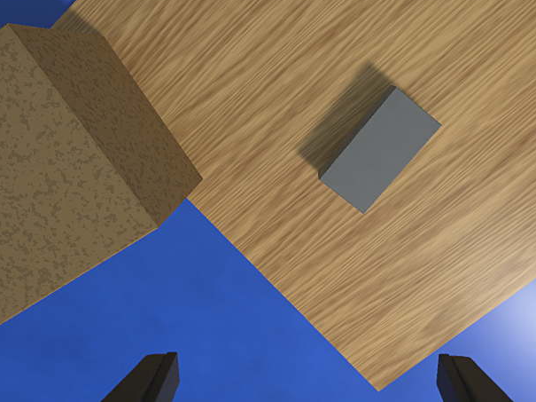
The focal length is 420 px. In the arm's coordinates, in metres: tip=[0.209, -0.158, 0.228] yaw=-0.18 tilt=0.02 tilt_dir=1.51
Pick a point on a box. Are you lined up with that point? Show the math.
Box: pixel (66, 163)
Where the gripper would land: (308, 172)
Offset right in the image ~ -0.101 m
Offset up in the image ~ 0.025 m
Image right, in the arm's axes = (cos(yaw), sin(yaw)) = (cos(-0.18), sin(-0.18)) = (0.984, -0.179)
Image up, in the arm's axes = (-sin(yaw), cos(yaw)) = (0.179, 0.984)
Move = offset right * image right + offset up * image up = -0.101 * (0.984, -0.179) + 0.025 * (0.179, 0.984) = (-0.095, 0.043) m
Goal = tip + move = (0.209, -0.158) + (-0.095, 0.043) = (0.114, -0.115) m
Distance to move = sqrt((-0.095)**2 + 0.043**2) = 0.104 m
Lined up (within 0.02 m)? 0.104 >= 0.02, so no
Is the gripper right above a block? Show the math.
Block: pixel (378, 149)
Where the gripper would land: (308, 172)
Offset right in the image ~ 0.041 m
Offset up in the image ~ 0.018 m
Image right, in the arm's axes = (cos(yaw), sin(yaw)) = (cos(-0.18), sin(-0.18)) = (0.984, -0.179)
Image up, in the arm's axes = (-sin(yaw), cos(yaw)) = (0.179, 0.984)
Move = offset right * image right + offset up * image up = 0.041 * (0.984, -0.179) + 0.018 * (0.179, 0.984) = (0.044, 0.010) m
Goal = tip + move = (0.209, -0.158) + (0.044, 0.010) = (0.253, -0.148) m
Distance to move = sqrt(0.044**2 + 0.010**2) = 0.045 m
Lined up (within 0.02 m)? 0.045 >= 0.02, so no
